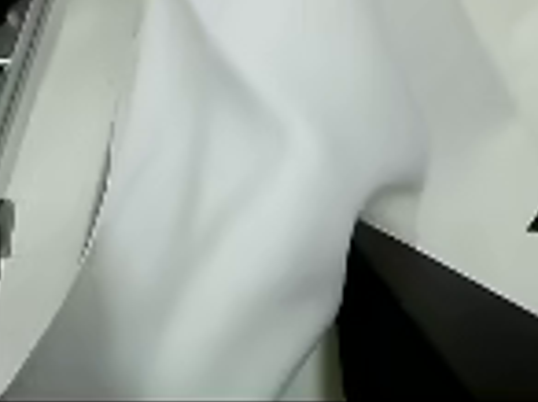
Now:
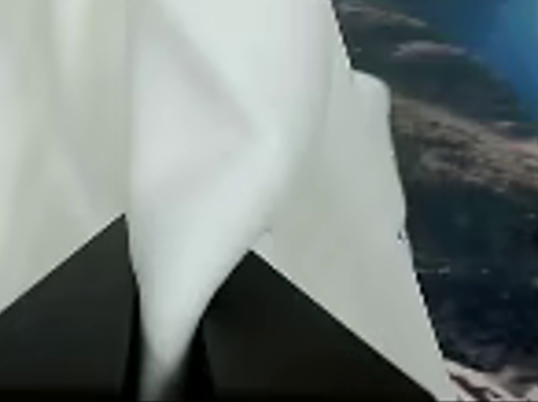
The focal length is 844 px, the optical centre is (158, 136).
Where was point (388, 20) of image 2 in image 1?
out of view
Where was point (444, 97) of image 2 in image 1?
out of view
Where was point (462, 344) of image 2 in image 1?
out of view
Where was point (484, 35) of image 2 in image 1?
out of view
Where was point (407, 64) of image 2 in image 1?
out of view
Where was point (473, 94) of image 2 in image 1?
out of view
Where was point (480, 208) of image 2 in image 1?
out of view
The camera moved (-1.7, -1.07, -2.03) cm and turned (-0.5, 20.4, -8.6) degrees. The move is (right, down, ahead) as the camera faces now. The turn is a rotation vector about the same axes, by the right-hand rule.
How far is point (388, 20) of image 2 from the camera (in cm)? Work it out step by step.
Same point in image 1: out of view, so can't triangulate
Estimated depth ≈ 62.1 cm
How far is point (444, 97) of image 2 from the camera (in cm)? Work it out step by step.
Same point in image 1: out of view, so can't triangulate
Estimated depth ≈ 57.3 cm
